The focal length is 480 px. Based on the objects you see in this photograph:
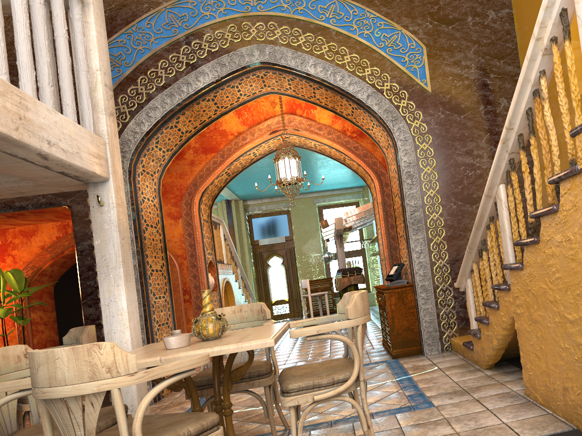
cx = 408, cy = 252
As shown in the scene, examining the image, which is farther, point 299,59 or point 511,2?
point 511,2

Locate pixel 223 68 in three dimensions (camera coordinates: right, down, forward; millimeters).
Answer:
(-2550, -2496, 6571)

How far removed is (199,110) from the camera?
703cm

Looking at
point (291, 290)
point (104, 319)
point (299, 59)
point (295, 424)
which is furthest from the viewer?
point (291, 290)

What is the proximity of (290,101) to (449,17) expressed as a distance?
12.7 ft

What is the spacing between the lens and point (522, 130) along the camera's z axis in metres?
3.90

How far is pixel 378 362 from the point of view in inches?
270

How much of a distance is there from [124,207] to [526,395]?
4.15m

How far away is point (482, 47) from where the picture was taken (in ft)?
23.8

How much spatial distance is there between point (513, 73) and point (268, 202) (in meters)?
12.0

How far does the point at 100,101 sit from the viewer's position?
442cm

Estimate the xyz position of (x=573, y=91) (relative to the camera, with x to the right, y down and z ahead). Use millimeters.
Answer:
(1020, -1010, 3035)

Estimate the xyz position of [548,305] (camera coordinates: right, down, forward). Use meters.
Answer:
(1.06, 0.39, 3.60)

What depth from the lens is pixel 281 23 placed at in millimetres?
6822

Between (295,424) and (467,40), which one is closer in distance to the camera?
(295,424)

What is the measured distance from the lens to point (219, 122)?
9573 mm

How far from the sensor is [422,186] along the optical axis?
23.0ft

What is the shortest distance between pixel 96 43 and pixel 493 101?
5009mm

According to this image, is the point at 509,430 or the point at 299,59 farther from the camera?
the point at 299,59

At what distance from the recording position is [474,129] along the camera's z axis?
7185 mm

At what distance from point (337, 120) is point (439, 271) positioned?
15.4 ft

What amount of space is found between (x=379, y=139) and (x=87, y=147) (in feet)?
14.5

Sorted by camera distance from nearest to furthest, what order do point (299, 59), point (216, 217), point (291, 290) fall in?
point (299, 59)
point (216, 217)
point (291, 290)
